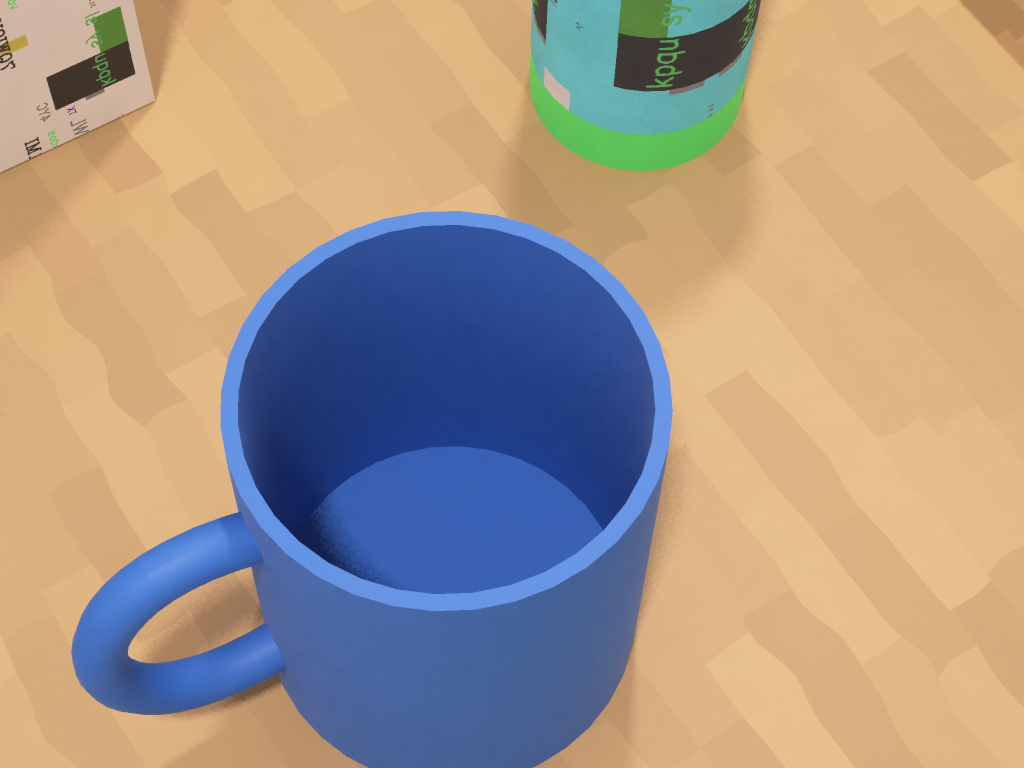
[request] How far is the mug at (423, 477) located from the spot at pixel (472, 326)? Answer in a sentence.
[reply] Measured in 3D, the distance from the mug at (423, 477) to the spot at pixel (472, 326) is 2.1 inches.
[request] distance from the spot at pixel (723, 61) to the spot at pixel (1007, 696)? Answer in a sentence.
[reply] The real-world distance between the spot at pixel (723, 61) and the spot at pixel (1007, 696) is approximately 6.0 inches.
[request] what depth is the mug at (423, 477) at
Answer in a sentence.
[reply] The mug at (423, 477) lies at roughly 17.9 inches from the camera.
